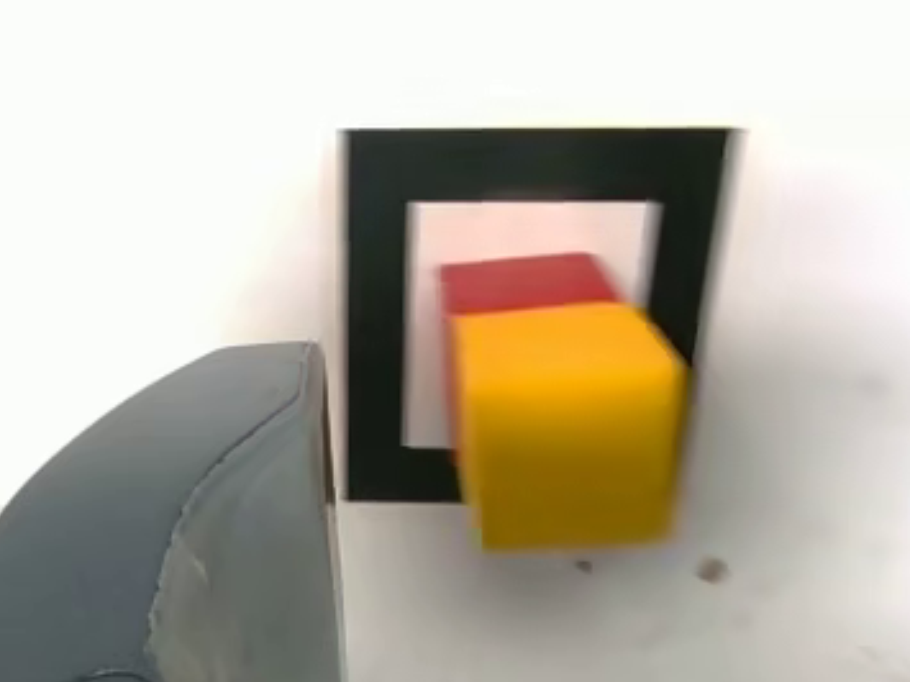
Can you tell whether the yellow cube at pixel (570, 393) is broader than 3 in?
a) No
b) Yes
a
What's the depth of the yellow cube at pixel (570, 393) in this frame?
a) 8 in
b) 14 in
a
